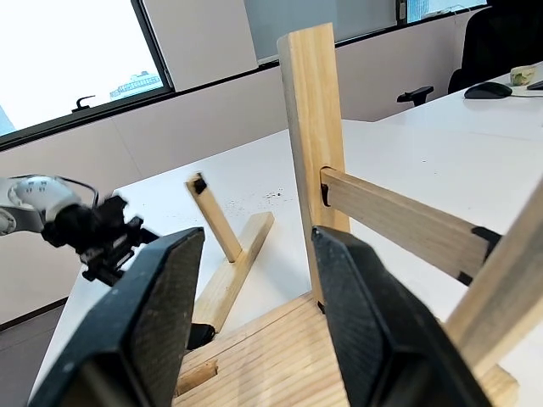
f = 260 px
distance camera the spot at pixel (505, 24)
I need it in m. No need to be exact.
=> Maybe 1.09 meters.
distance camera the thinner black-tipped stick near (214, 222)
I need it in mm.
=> 299 millimeters from the camera.
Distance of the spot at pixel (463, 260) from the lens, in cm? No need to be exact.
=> It's roughly 10 centimeters from the lens.
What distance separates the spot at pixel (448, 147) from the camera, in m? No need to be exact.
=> The camera is 0.48 meters from the spot at pixel (448, 147).
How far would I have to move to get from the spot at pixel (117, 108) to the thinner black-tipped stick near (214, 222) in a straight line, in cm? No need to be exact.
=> Roughly 125 centimeters in a straight line.
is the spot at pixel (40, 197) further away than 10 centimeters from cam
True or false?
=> True
